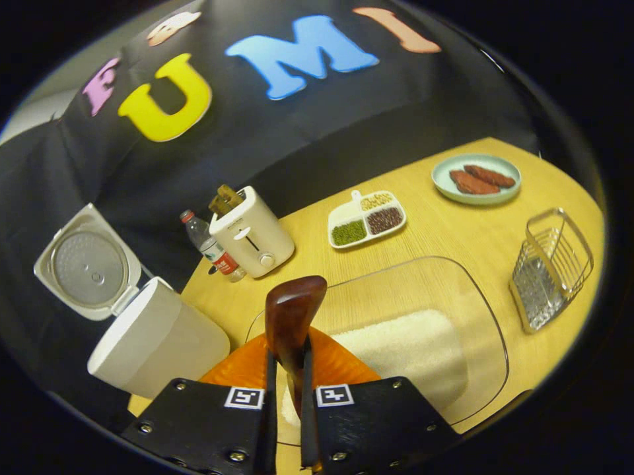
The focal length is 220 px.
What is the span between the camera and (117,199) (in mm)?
574

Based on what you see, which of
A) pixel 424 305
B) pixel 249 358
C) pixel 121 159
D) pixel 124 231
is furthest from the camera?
pixel 124 231

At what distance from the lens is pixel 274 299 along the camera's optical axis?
8.1cm

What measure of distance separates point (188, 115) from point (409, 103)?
2.155 feet

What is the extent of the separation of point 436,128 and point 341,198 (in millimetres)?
412

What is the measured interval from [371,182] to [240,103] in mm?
465

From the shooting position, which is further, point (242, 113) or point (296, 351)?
point (242, 113)

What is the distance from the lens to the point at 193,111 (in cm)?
45.0

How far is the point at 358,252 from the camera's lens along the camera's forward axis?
400 millimetres

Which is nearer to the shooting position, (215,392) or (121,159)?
(215,392)

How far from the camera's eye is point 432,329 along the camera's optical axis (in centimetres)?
18.9

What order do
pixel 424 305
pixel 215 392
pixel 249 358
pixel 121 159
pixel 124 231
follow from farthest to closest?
pixel 124 231, pixel 121 159, pixel 424 305, pixel 249 358, pixel 215 392

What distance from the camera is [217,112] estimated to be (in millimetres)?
472

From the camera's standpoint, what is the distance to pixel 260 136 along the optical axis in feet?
1.752

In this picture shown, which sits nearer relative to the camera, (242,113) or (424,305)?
(424,305)

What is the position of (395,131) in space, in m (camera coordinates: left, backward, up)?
(-0.239, -0.521, 0.345)

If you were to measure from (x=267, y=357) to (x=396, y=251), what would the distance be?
0.312 metres

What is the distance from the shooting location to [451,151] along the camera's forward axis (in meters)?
0.524

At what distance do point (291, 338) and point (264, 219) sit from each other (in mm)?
357

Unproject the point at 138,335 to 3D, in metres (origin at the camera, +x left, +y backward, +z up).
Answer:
(0.213, -0.164, -0.139)

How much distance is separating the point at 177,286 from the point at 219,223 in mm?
750

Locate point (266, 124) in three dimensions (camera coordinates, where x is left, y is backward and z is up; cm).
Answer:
(13.1, -51.3, 36.6)

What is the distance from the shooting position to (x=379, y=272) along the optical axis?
1.074 ft
